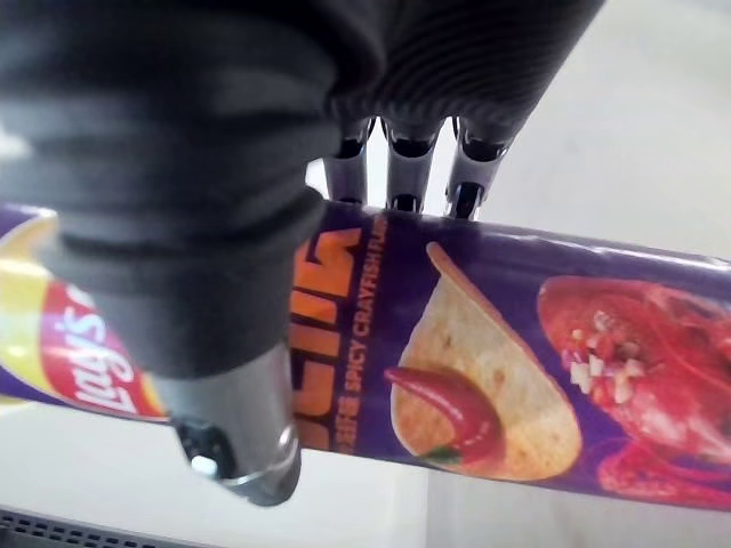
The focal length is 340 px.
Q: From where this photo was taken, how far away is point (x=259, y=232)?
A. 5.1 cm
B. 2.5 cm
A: A
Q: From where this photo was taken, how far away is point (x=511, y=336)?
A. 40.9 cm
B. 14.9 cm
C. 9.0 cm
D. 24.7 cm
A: C
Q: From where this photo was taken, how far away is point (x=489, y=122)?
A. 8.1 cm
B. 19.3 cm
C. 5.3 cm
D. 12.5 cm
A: A
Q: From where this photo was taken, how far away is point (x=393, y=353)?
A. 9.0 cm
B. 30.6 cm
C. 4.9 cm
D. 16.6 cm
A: A
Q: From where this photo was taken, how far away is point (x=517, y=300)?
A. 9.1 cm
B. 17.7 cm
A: A
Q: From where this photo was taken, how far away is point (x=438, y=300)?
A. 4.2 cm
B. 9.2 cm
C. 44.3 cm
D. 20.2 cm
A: B
